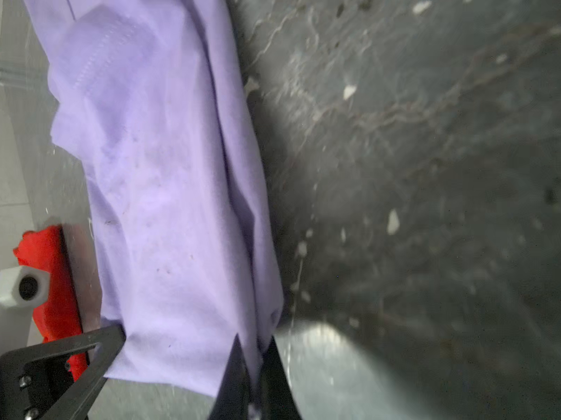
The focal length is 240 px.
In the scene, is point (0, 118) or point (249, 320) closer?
point (249, 320)

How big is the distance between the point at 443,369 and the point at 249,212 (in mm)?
85

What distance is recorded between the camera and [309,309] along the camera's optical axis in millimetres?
106

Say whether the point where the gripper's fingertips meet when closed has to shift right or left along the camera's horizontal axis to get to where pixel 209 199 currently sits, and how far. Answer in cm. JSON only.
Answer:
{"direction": "left", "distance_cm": 2.1}

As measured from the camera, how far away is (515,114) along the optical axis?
6.7 centimetres

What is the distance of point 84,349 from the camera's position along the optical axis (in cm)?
16.4

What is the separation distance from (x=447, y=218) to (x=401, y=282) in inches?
0.96

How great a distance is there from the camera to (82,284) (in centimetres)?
29.3

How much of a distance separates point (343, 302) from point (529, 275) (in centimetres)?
5.3

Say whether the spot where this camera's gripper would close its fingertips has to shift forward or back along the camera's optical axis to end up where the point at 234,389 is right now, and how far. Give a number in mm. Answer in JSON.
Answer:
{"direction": "back", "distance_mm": 30}

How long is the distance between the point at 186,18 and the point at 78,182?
0.244 meters

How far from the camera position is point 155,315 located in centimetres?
14.2

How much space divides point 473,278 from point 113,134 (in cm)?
18.4

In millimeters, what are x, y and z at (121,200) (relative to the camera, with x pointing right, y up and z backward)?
(-109, 6, -151)

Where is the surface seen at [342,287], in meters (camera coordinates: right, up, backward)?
(0.024, -0.029, -0.097)

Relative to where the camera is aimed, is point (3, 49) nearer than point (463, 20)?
No

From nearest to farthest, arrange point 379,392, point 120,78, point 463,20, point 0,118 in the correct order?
point 463,20, point 379,392, point 120,78, point 0,118

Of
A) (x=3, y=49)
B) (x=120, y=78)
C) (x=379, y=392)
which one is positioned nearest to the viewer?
(x=379, y=392)

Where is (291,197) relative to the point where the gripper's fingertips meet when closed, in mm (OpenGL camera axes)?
(15, 55, -10)

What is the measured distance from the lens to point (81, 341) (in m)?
0.165

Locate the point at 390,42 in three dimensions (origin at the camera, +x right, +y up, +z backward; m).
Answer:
(0.034, 0.049, -0.078)

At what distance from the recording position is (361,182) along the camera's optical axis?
8.8cm

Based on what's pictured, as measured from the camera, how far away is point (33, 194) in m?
0.396

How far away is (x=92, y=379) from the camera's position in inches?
6.14

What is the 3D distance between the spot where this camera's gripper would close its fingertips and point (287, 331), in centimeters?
2.6

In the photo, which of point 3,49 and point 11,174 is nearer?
point 3,49

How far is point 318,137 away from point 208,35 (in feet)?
0.218
